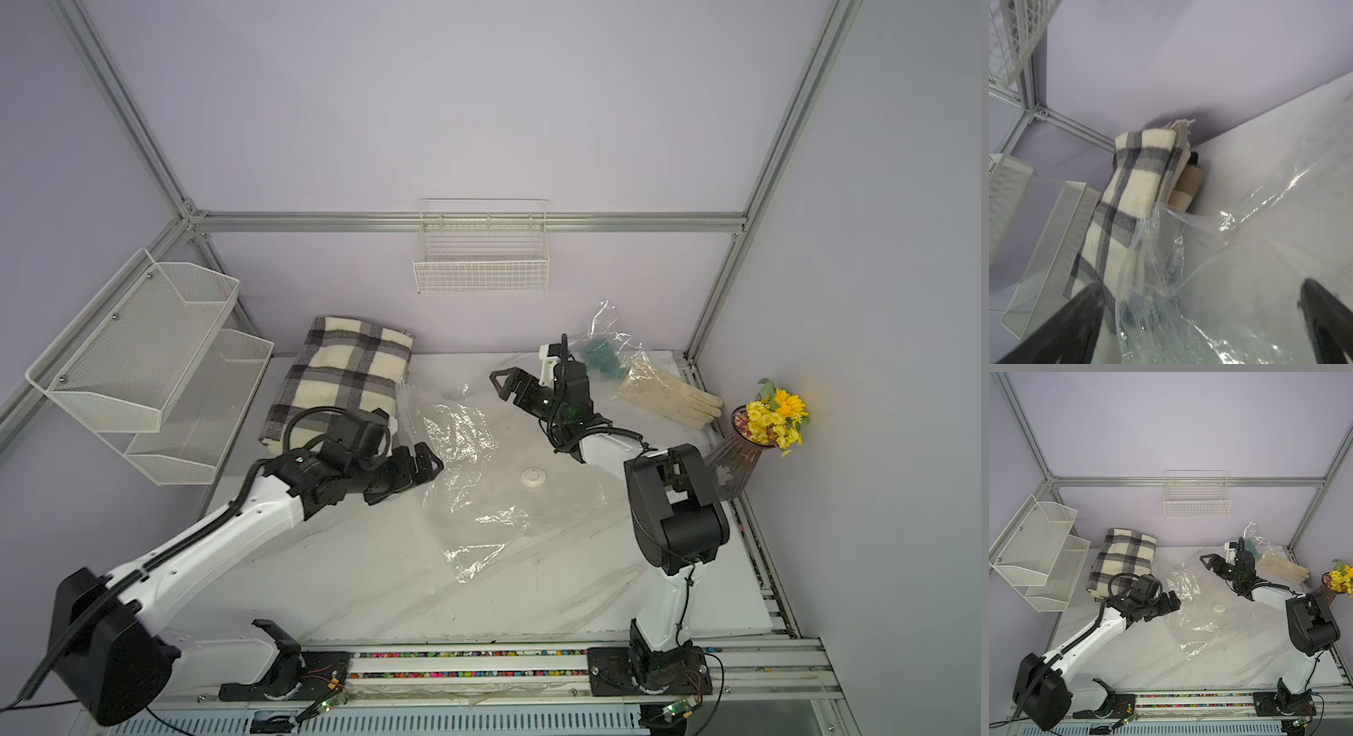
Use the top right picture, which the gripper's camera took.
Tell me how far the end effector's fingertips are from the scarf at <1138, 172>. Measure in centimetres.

About 33.1 centimeters.

